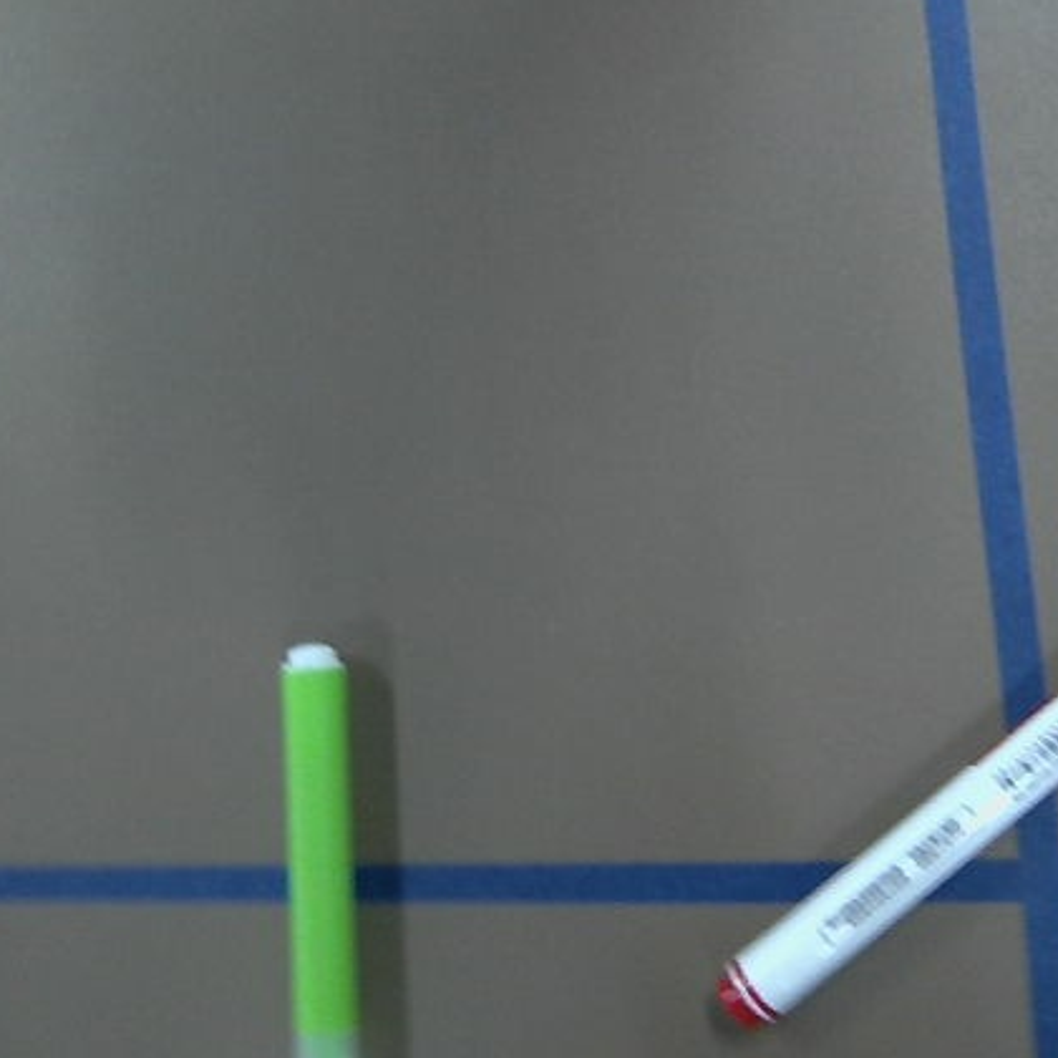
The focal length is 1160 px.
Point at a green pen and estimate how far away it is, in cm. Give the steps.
Pixel: (313, 671)
Endpoints: (287, 872), (350, 870)
Size in pixels = √((350 - 287)² + (872 - 870)²) = 63 px
Physical size ≈ 1.6 cm
Distance from the camera = focal length × physical size / size in pixels = 1160 × 1.6 / 63 = 29.5 cm
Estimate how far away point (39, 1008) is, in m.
0.321
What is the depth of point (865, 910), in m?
0.266
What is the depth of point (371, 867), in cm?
30.5
